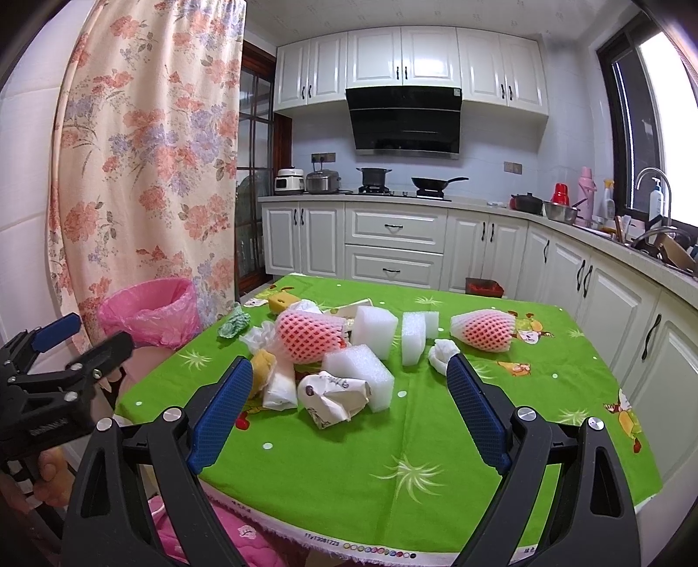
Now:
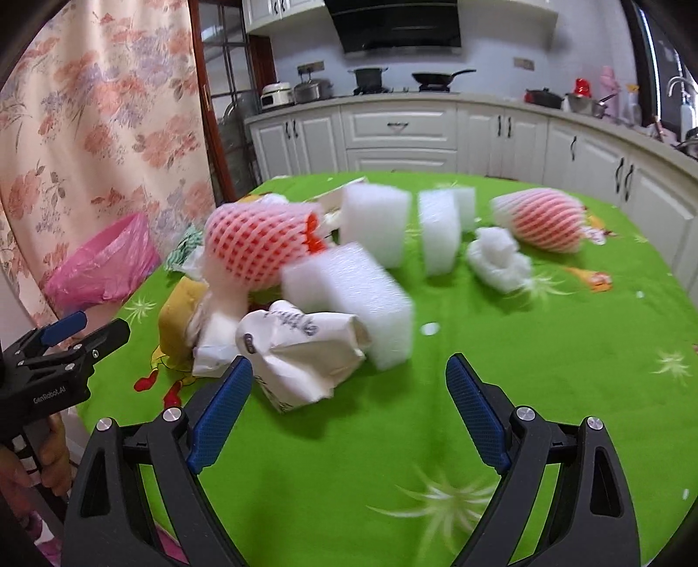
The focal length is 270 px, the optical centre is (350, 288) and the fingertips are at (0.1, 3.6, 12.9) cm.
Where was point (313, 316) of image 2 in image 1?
[346, 379]
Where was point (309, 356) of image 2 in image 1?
[341, 399]
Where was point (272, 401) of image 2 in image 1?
[317, 421]
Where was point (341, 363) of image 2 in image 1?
[356, 404]
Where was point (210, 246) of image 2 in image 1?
[281, 334]
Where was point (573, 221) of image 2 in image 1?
[503, 331]
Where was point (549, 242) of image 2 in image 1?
[485, 346]
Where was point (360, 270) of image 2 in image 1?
[368, 360]
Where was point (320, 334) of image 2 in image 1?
[350, 388]
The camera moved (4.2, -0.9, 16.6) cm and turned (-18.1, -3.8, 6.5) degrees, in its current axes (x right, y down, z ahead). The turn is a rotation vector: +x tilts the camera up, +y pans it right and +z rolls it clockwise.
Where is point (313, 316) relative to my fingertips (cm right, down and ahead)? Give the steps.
In image 1: (346, 379)
Lens distortion: small
Without the rotation = (346, 379) rotated by (18.1, 3.8, -6.5) degrees = (369, 290)
Parallax in x = 369 - 313 = 56 px
Pixels from centre = 369 - 350 = 19 px
Depth = (focal length * move right - pixels from centre * move ahead) / parallax = (270 * 4.2 - 19 * 16.6) / 56 = (1134 - 315.4) / 56 = 818.6 / 56 = 14.6 cm
Right of the camera = (x - centre x) * depth / focal length = (313 - 350) * 14.6 / 270 = -2.0 cm
Down from the camera = (y - centre y) * depth / focal length = (316 - 288) * 14.6 / 270 = 1.5 cm
From the fingertips = (right, down, depth) - fingertips = (-2.0, 1.5, 14.6) - (0.1, 3.6, 12.9) = (-2.1, -2.1, 1.7) cm
Between the fingers? no
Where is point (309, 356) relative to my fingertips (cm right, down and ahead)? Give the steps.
In image 1: (341, 399)
Lens distortion: small
Without the rotation = (341, 399) rotated by (18.1, 3.8, -6.5) degrees = (366, 308)
Parallax in x = 366 - 309 = 57 px
Pixels from centre = 366 - 350 = 16 px
Depth = (focal length * move right - pixels from centre * move ahead) / parallax = (270 * 4.2 - 16 * 16.6) / 57 = (1134 - 265.6) / 57 = 868.4 / 57 = 15.2 cm
Right of the camera ~ -2.4 cm
Down from the camera ~ 4.0 cm
From the fingertips = (right, down, depth) - fingertips = (-2.4, 4.0, 15.2) - (0.1, 3.6, 12.9) = (-2.5, 0.4, 2.3) cm
Between the fingers? no
